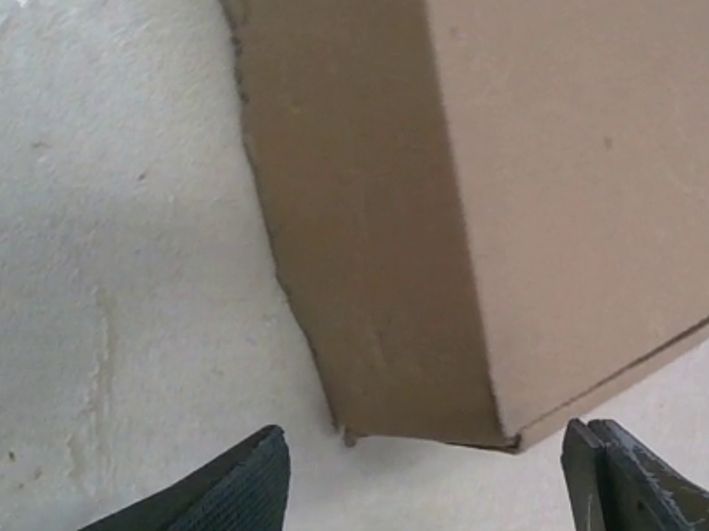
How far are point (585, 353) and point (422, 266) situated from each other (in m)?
0.05

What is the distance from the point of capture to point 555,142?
0.588 ft

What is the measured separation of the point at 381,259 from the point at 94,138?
0.07m

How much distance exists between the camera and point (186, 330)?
18.9 centimetres

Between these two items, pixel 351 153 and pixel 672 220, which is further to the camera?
pixel 672 220

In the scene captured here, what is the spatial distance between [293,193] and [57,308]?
0.06 m

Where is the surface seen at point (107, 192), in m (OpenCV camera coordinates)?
(-0.053, -0.016, 0.179)

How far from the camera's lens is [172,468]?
0.610 feet

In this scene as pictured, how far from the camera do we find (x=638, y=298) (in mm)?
200

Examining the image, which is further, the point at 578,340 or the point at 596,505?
the point at 578,340

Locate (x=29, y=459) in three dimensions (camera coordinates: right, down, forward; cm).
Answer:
(-6.6, 4.0, 16.8)

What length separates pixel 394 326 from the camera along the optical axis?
0.18 meters

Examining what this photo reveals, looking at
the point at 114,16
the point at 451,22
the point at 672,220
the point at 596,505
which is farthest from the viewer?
the point at 672,220

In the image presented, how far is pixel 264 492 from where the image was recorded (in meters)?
0.13

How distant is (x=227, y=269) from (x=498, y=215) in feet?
0.23

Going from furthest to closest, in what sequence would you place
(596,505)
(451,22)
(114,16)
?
(114,16), (451,22), (596,505)

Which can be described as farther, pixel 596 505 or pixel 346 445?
pixel 346 445

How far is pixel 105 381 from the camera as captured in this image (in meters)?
0.18

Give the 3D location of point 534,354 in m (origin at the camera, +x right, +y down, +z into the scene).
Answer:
(0.042, 0.021, 0.172)

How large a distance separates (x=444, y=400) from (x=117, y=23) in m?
0.11

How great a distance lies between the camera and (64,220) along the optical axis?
174 millimetres

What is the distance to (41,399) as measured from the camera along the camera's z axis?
16.9 centimetres

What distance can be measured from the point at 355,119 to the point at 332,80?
11 mm
